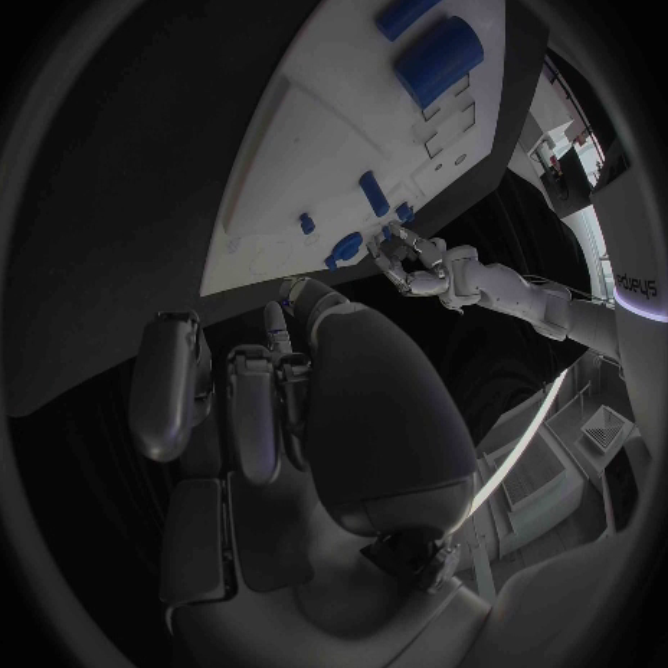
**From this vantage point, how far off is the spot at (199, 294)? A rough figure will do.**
The depth is 20 cm.

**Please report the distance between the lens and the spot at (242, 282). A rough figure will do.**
24 cm or so.

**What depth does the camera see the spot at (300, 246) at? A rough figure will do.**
That's 25 cm.

